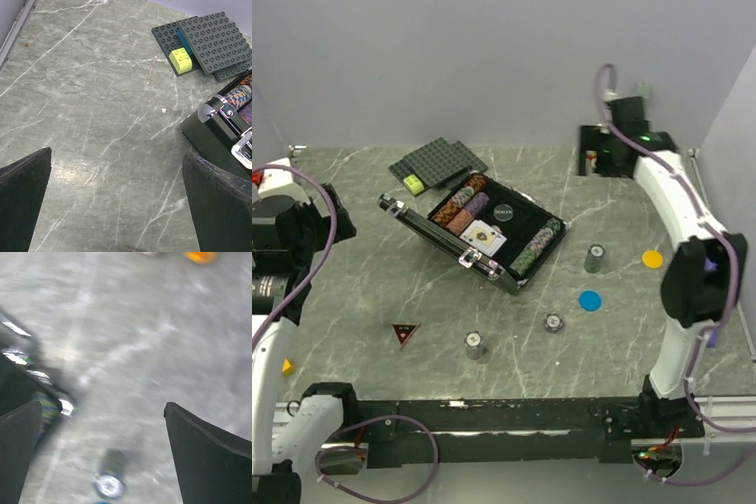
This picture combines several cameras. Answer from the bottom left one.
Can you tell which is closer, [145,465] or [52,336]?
[52,336]

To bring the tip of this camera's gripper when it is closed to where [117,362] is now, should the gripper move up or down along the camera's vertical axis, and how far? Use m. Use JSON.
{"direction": "up", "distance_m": 0.040}

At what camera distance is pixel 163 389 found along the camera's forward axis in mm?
329

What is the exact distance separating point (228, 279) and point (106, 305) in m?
0.17

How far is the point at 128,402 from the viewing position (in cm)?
33.2

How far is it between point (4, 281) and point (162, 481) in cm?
37.5

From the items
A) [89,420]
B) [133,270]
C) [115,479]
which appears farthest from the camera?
[89,420]

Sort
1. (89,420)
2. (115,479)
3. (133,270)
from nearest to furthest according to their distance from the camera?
1. (115,479)
2. (133,270)
3. (89,420)

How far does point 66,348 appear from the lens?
0.32 meters

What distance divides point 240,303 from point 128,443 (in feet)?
0.81

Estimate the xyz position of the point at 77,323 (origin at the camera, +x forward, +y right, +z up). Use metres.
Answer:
(0.318, -0.068, 0.077)

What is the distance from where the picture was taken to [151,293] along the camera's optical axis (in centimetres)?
31.2

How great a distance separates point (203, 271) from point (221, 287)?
3.2 cm

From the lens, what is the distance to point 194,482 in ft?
0.32

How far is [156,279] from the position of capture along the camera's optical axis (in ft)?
1.01

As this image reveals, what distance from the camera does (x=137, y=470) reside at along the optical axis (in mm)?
345

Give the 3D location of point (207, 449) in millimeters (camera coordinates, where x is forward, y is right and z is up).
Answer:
(84, 29, -26)

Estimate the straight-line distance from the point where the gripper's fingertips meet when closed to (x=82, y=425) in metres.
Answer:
0.20

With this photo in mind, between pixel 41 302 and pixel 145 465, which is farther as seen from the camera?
pixel 145 465

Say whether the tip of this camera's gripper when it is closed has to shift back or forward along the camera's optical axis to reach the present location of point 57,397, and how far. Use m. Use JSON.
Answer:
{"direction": "forward", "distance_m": 0.143}

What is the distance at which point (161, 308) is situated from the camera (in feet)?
1.03

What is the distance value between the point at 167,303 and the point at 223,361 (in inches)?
4.39

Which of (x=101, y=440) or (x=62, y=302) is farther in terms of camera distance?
(x=101, y=440)

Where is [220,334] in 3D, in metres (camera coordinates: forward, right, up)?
(0.318, 0.128, 0.060)

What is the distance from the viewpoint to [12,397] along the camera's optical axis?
0.32 m

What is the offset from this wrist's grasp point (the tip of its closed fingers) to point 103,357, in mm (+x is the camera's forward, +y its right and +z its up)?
(176, -16, 47)

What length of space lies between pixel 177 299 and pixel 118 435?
0.686ft
